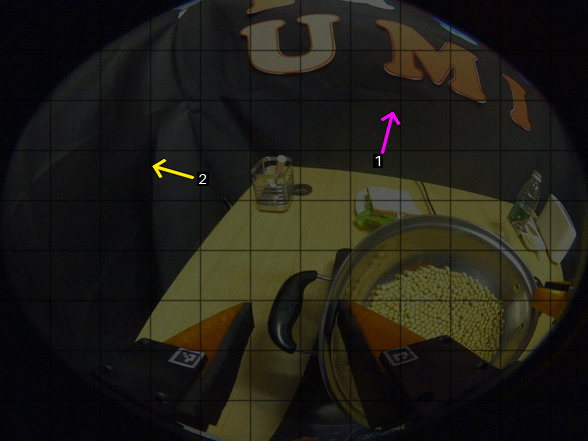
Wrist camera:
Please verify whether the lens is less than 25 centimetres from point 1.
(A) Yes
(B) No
B
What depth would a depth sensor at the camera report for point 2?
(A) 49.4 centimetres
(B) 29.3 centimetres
A
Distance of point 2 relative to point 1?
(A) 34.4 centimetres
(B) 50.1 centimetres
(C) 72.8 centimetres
C
